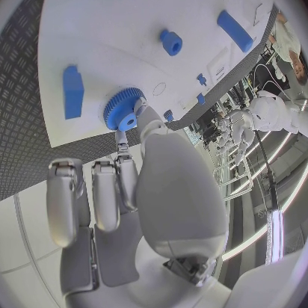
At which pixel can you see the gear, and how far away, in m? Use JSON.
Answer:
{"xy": [123, 107], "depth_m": 0.104}

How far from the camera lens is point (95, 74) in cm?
6.3

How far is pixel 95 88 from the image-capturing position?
73mm

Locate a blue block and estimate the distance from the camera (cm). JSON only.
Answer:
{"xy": [73, 92], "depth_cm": 4.2}

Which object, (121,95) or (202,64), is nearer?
(121,95)

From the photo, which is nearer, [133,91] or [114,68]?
[114,68]

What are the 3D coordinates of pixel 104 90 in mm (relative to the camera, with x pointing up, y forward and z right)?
(49, 82, -47)

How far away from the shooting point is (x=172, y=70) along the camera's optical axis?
0.384ft

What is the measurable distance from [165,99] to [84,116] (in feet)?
0.448

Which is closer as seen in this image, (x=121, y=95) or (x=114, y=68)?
(x=114, y=68)

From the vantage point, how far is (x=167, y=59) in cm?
9.6

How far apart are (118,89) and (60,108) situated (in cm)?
5.8

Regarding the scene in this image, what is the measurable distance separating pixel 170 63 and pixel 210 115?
1.768 meters

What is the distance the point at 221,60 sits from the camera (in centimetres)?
14.7

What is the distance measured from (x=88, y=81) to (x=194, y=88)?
0.221 meters

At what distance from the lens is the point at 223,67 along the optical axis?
17.4cm

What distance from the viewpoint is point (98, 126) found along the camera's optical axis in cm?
11.9

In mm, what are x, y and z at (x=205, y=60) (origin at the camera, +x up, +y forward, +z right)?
(129, 137, 92)

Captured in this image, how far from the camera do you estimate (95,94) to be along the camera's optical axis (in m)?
0.079
